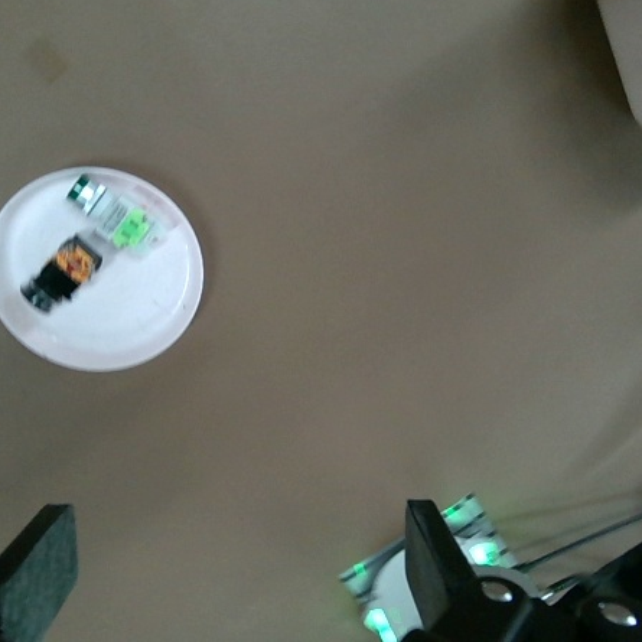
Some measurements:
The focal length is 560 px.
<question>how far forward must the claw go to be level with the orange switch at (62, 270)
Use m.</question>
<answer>Roughly 0.330 m.</answer>
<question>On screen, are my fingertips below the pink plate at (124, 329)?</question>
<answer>Yep.</answer>
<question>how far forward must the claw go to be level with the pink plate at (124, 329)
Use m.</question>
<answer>Roughly 0.371 m.</answer>
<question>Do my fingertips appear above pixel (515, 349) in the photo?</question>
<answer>Nope.</answer>
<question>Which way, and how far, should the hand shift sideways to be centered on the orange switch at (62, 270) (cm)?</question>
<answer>It comes to 18.0 cm to the left.</answer>
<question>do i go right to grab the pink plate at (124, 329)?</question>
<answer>nope</answer>
